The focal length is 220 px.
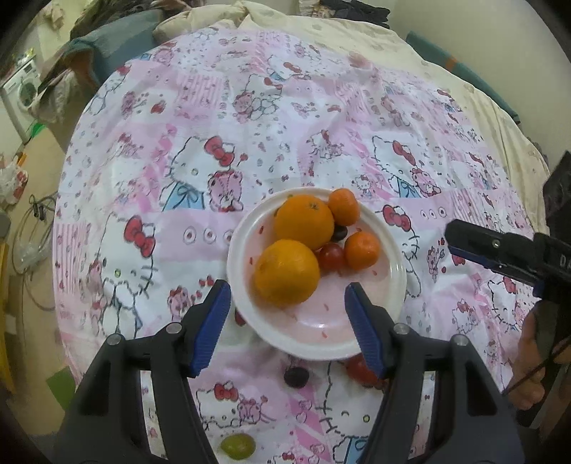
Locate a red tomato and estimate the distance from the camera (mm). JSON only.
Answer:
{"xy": [331, 256], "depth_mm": 230}

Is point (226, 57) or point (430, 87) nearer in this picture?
point (226, 57)

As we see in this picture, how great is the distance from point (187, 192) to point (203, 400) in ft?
0.75

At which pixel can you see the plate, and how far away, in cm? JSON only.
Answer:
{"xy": [396, 286], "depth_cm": 22.4}

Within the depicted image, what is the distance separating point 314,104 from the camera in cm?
37.9

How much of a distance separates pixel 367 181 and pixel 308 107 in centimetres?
18.9

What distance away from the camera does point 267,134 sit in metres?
0.30

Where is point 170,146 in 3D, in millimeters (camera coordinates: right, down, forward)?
(-169, -120, 271)

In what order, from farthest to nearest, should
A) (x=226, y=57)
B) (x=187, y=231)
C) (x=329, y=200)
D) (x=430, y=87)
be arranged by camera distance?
1. (x=430, y=87)
2. (x=226, y=57)
3. (x=329, y=200)
4. (x=187, y=231)

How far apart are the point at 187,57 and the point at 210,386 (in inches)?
22.86

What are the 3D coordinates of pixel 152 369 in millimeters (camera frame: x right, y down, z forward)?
(-44, 46, 51)

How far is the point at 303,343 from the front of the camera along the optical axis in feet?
0.61

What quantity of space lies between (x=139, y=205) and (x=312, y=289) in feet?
0.69

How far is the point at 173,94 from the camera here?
11.98 inches

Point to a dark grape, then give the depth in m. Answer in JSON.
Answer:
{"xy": [339, 233], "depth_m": 0.255}

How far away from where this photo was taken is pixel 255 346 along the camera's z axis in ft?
0.62

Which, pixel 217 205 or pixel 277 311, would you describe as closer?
pixel 277 311

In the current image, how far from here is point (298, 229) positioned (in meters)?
0.22

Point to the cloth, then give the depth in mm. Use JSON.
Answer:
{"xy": [321, 118], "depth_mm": 355}

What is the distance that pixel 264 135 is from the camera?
30.1 centimetres

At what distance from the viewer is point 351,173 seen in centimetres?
30.9
